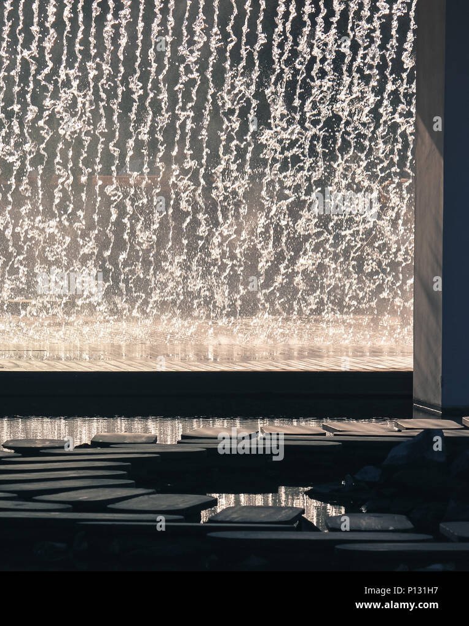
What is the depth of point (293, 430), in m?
10.500
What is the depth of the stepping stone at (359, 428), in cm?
1063.3
